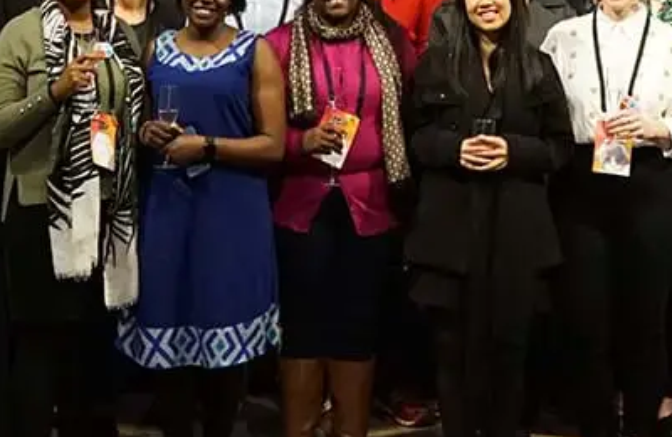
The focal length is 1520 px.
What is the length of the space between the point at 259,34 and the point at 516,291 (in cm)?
96

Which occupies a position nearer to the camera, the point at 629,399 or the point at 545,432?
the point at 629,399

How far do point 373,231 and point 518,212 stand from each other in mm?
349

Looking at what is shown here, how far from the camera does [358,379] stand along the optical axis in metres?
3.72

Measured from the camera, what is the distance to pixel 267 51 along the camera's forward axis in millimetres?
3601

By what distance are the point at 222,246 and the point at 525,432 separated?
1.15 m

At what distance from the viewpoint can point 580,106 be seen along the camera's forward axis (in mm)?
3666

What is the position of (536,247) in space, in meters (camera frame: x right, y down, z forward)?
(0.47, 0.07, 3.58)

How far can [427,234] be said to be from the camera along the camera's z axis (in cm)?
360

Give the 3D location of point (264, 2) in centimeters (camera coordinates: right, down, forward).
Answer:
(-20, -59, 413)

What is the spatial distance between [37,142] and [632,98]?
1398 mm

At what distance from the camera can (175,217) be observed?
3.53 metres

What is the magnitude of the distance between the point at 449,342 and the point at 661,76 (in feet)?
2.67

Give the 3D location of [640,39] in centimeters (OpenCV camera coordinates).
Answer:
(74, -43, 365)

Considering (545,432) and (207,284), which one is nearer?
(207,284)

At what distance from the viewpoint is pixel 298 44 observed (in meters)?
3.67

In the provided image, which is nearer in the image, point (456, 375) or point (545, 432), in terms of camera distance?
point (456, 375)

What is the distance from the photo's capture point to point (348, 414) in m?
3.73

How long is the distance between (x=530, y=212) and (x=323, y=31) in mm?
664

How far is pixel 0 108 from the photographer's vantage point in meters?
3.47

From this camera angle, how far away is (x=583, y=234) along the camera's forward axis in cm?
366
